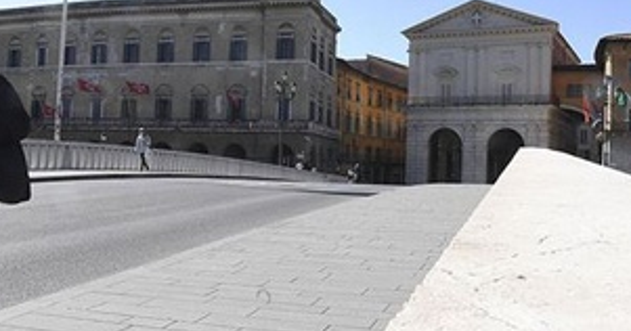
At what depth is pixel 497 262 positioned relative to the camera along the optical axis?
10.1ft

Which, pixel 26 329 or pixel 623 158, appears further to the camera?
pixel 623 158

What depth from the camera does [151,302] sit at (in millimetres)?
4900

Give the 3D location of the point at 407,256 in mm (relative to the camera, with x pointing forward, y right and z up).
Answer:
(7081, 932, -916)

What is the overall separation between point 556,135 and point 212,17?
3024 cm

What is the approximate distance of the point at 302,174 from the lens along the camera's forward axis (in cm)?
4570

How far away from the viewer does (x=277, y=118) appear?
55896 mm

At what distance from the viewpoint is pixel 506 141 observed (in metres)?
60.8

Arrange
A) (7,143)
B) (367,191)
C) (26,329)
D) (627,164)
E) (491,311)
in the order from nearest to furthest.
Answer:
(491,311) → (7,143) → (26,329) → (367,191) → (627,164)

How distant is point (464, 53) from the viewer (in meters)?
58.3

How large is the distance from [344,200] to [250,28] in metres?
43.6

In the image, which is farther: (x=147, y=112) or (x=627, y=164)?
(x=147, y=112)

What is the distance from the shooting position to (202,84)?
5875 centimetres

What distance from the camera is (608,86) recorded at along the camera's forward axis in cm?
4348

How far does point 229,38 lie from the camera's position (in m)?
58.2

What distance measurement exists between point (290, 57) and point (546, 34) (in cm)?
2067

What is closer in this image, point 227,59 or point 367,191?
point 367,191

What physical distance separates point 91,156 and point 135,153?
314 cm

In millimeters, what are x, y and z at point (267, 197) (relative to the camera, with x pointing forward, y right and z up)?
(16557, -1129, -757)

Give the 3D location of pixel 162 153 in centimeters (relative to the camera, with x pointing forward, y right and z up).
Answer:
(3293, -714, 55)

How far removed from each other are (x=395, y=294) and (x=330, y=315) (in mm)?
817

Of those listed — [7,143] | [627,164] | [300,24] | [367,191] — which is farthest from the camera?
[300,24]

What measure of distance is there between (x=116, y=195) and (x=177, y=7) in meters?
47.5
